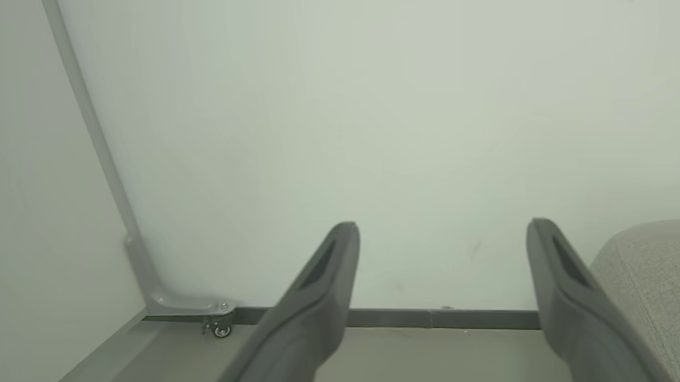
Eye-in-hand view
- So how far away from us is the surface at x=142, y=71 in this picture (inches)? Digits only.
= 35.2
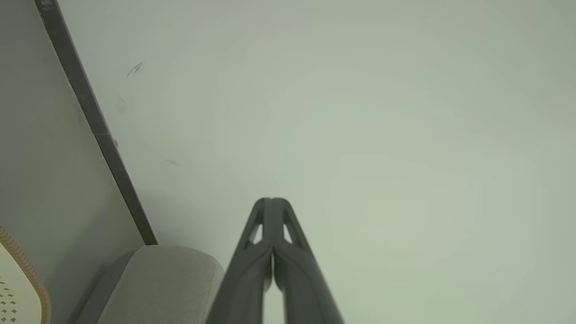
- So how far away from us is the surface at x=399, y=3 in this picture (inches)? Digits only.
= 24.3
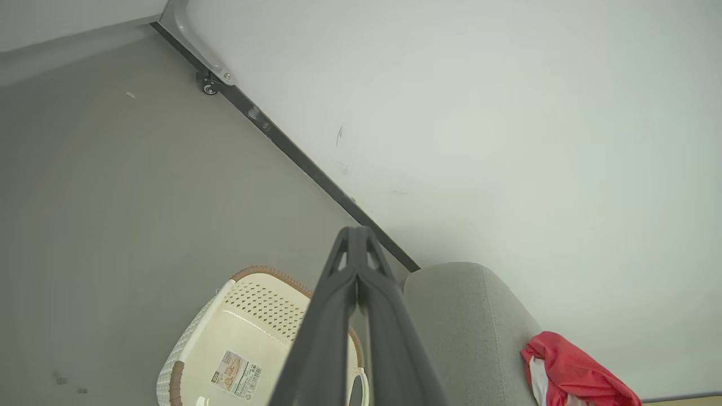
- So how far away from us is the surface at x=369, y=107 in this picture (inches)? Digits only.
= 29.0
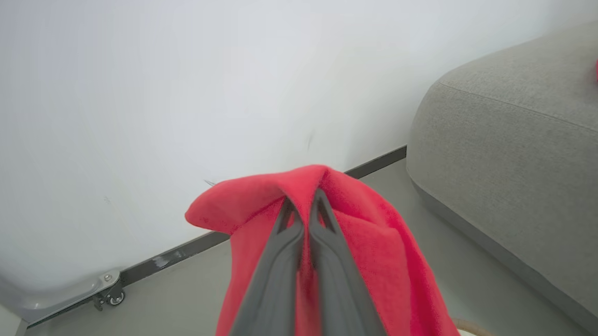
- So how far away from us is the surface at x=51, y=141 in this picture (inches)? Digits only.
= 17.9
